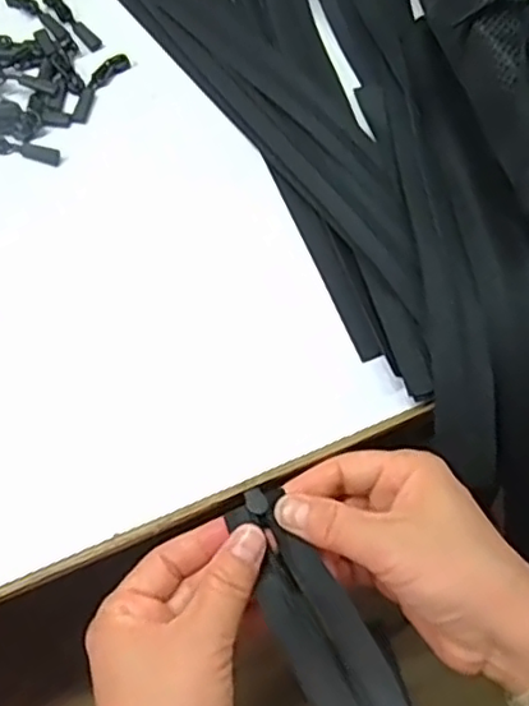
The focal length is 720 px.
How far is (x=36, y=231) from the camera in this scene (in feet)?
1.322

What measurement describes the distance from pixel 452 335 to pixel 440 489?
81 mm

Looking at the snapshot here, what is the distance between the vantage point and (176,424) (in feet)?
1.256

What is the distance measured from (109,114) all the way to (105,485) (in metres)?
0.223

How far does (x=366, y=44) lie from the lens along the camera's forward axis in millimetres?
454

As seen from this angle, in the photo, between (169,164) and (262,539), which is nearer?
(262,539)

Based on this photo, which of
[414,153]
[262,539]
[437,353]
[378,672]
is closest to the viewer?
[378,672]

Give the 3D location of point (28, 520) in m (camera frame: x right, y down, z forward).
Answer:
(-0.113, 0.080, 0.350)

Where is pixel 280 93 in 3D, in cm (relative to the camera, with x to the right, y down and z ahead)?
(1.0, -15.9, 43.1)

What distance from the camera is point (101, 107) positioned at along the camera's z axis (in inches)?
16.94

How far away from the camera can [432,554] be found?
318mm

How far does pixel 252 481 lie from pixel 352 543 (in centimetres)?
5.4

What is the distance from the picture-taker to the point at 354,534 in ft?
1.102

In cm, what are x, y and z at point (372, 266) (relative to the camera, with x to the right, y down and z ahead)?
(5.8, -4.8, 39.5)

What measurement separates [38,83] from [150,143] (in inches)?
3.14

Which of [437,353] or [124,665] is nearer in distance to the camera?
[124,665]

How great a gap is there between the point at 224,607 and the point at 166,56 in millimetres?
324

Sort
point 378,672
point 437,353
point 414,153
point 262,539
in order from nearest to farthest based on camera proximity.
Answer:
point 378,672
point 262,539
point 437,353
point 414,153

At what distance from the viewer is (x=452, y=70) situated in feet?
1.463

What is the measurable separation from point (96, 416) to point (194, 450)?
0.054 meters

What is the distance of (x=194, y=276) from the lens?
405 mm

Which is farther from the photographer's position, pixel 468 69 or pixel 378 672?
pixel 468 69

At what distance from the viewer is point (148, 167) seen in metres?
0.422
